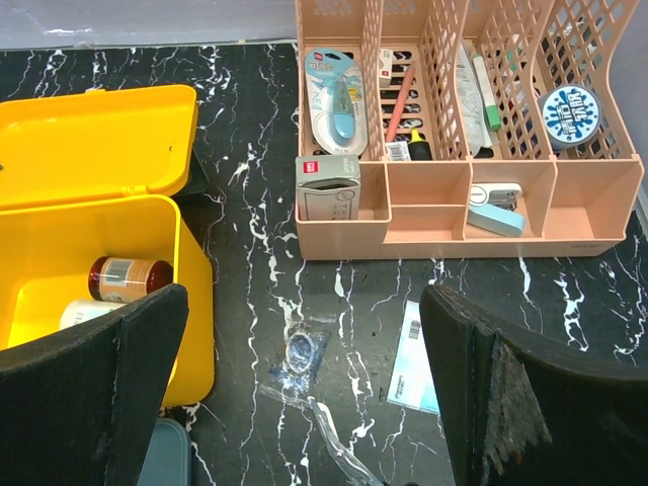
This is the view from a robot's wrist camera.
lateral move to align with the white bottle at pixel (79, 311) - 211 millimeters left
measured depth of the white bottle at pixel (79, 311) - 355 millimeters
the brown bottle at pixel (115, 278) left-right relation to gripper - left
